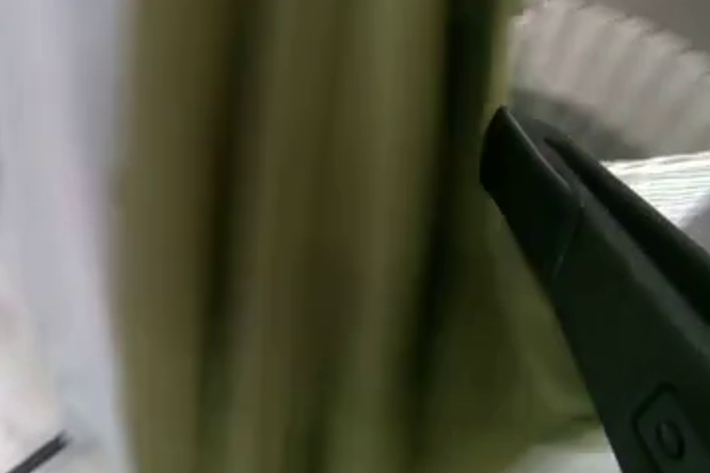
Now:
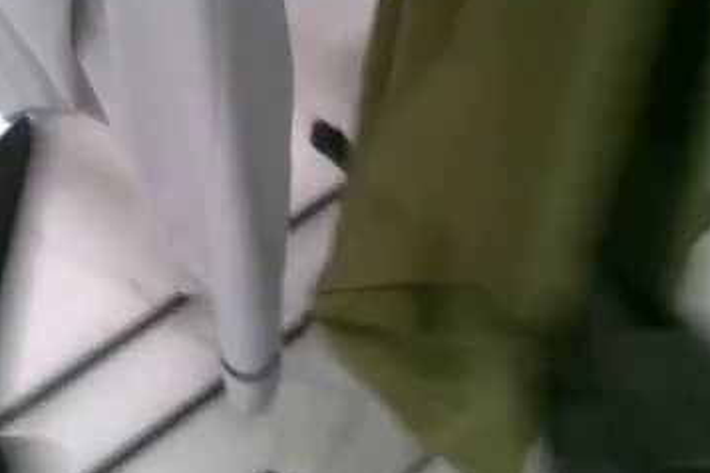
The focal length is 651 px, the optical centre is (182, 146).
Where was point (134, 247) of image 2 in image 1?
[12, 388]
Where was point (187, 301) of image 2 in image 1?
[62, 448]
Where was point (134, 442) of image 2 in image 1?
out of view
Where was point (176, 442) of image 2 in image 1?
out of view
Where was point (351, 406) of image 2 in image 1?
out of view
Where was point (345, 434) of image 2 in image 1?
out of view
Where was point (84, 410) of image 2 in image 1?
out of view
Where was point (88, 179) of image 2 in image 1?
out of view
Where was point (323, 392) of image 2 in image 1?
out of view
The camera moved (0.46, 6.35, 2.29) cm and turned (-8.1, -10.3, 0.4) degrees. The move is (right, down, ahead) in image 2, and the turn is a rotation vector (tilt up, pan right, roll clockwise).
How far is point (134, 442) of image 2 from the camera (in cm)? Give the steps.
Same point in image 1: out of view, so can't triangulate
Depth ≈ 83.3 cm
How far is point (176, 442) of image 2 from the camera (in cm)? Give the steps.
Same point in image 1: out of view, so can't triangulate
Depth ≈ 81.6 cm
